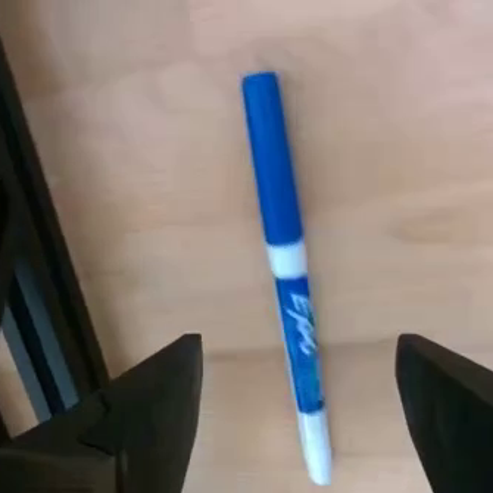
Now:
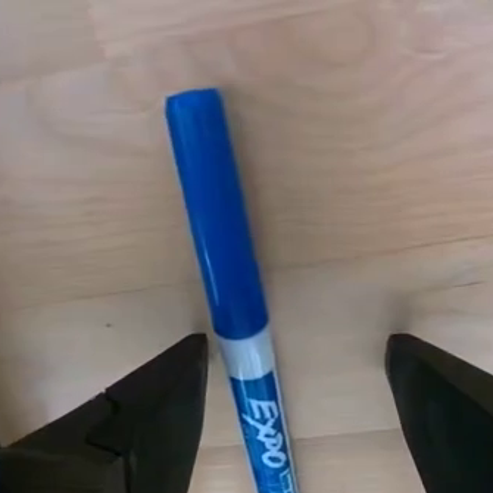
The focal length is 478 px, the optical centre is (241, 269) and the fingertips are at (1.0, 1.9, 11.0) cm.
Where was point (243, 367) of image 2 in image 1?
[286, 273]
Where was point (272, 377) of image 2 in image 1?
[307, 282]
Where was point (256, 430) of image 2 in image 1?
[295, 321]
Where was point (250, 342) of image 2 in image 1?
[292, 254]
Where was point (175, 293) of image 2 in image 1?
[240, 223]
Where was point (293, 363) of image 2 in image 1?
[325, 283]
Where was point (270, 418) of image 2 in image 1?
[306, 312]
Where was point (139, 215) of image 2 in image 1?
[218, 165]
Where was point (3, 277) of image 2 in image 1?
[117, 208]
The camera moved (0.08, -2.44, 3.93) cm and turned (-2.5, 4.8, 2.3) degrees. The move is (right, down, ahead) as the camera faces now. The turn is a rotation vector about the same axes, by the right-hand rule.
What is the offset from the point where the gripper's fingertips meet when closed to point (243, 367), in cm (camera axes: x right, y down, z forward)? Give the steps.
Match in image 1: (286, 273)
Lens distortion: small
With the camera's turn undone = (286, 273) rotated by (2.5, -4.8, -2.3) degrees = (246, 251)
Disparity in y = 251 − 367 = -116 px
Pixels from centre = 251 − 269 = -18 px
Depth = (focal length × move down − pixels from centre × move ahead) / disparity = (478 × (-2.44) − (-18) × 3.93) / (-116) = (-1166.32 − (-70.74)) / (-116) = -1095.58 / (-116) = 9.4 cm
Right of the camera = (x − centre x) × depth / focal length = (243 − 241) × 9.4 / 478 = 0.0 cm
Down from the camera = (y − centre y) × depth / focal length = (367 − 269) × 9.4 / 478 = 1.9 cm
Offset = (right, down, depth) − fingertips = (0.0, 1.9, 9.4) − (1.0, 1.9, 11.0) = (-1.0, 0.0, -1.6) cm
Between the fingers? yes
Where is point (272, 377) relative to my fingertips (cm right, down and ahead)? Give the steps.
Match in image 1: (307, 282)
Lens distortion: small
With the camera's turn undone = (307, 282) rotated by (2.5, -4.8, -2.3) degrees = (267, 259)
Disparity in y = 259 − 377 = -118 px
Pixels from centre = 259 − 269 = -10 px
Depth = (focal length × move down − pixels from centre × move ahead) / disparity = (478 × (-2.44) − (-10) × 3.93) / (-118) = (-1166.32 − (-39.3)) / (-118) = -1127.02 / (-118) = 9.6 cm
Right of the camera = (x − centre x) × depth / focal length = (272 − 241) × 9.6 / 478 = 0.6 cm
Down from the camera = (y − centre y) × depth / focal length = (377 − 269) × 9.6 / 478 = 2.2 cm
Offset = (right, down, depth) − fingertips = (0.6, 2.2, 9.6) − (1.0, 1.9, 11.0) = (-0.4, 0.3, -1.4) cm
Between the fingers? yes
